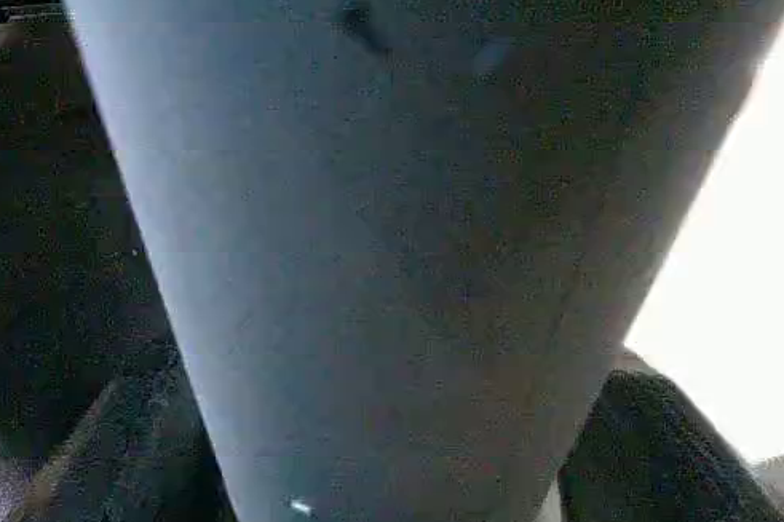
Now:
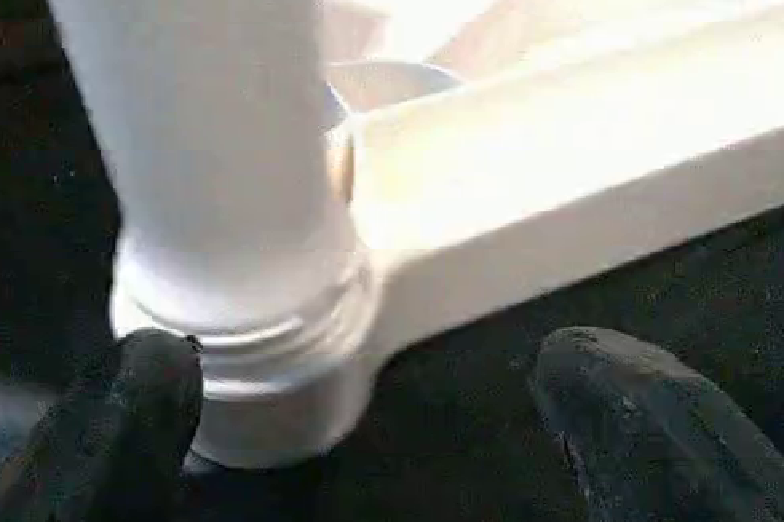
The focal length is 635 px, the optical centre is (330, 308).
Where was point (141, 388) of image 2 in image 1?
on the gripper
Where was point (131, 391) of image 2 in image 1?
on the gripper
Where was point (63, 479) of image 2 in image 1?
on the gripper
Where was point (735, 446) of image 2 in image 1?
on the gripper
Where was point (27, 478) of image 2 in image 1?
on the gripper
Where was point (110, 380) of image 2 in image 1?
on the gripper
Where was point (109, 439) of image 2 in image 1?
on the gripper
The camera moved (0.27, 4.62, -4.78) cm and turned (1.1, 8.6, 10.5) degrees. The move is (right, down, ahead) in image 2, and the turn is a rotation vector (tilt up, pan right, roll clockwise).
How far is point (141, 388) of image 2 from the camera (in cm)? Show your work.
Same point in image 1: it moves with the camera, so can't triangulate
Estimated depth: about 7.7 cm
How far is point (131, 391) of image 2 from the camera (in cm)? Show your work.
Same point in image 1: it moves with the camera, so can't triangulate
Estimated depth: about 7.6 cm
